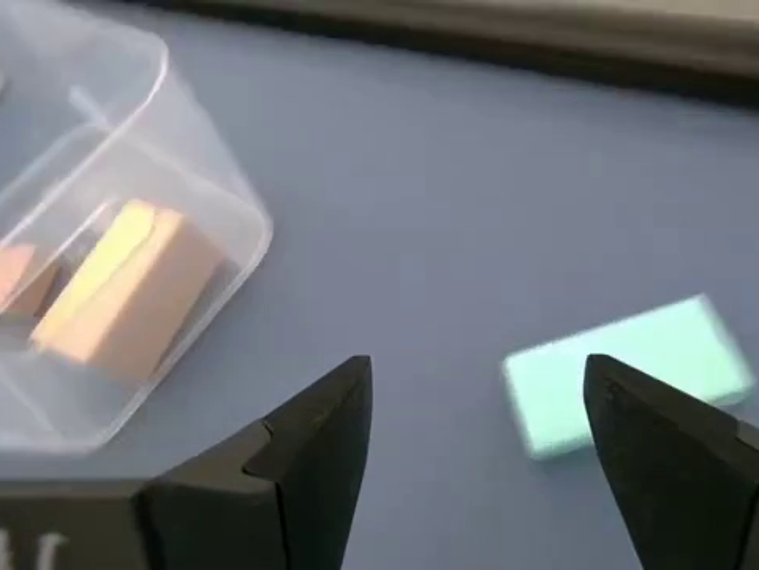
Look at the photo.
Operator: Say the depth of the block at (111,323).
Robot: 6.6 inches
Operator: Tell me the width of the block at (111,323) in the real world.
Robot: 1.6 inches
Operator: How long do you think the block at (111,323) is?
Robot: 2.3 inches
